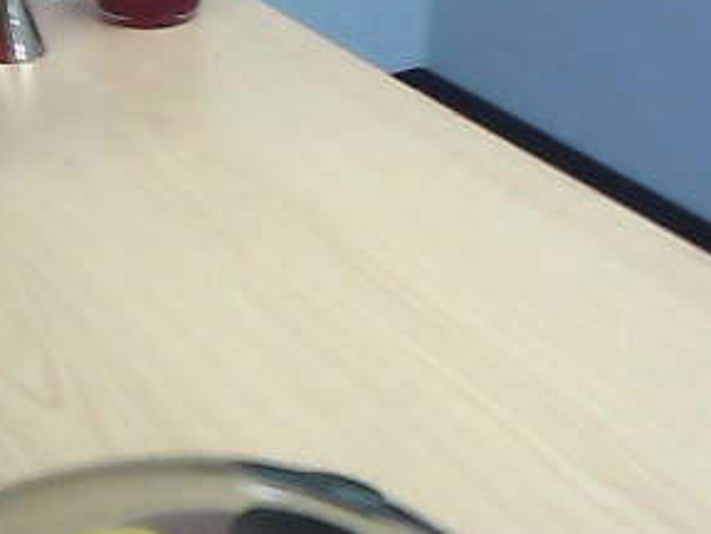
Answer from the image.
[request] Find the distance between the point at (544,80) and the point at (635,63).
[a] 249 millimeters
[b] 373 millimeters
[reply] a
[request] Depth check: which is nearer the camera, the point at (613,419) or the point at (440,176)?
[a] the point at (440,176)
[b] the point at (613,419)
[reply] b
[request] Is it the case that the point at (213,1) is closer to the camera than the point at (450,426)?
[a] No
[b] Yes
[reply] a
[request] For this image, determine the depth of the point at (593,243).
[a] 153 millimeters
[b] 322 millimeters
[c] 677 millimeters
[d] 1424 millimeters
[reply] c
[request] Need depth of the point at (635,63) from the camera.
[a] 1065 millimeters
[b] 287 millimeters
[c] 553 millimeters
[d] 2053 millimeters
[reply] d
